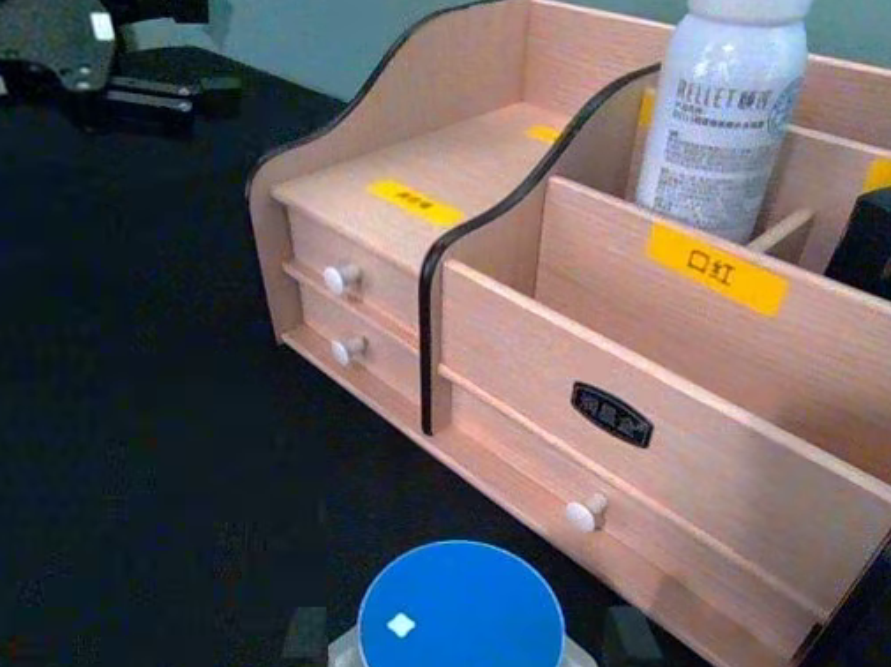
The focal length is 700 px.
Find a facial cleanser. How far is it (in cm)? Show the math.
Pixel: (733, 101)
Endpoints: (658, 83), (791, 118)
Apparent span = sqrt((791 - 658)^2 + (118 - 83)^2) = 138 px
True span: about 4.4 cm
Distance from the camera = focal length * true span / apparent span = 700 * 4.4 / 138 = 22.3 cm
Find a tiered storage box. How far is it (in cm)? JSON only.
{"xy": [722, 412], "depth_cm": 18.9}
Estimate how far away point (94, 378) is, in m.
0.342
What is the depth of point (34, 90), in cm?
31.4
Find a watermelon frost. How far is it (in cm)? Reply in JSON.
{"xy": [461, 634], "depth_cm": 17.7}
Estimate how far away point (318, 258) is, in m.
0.317
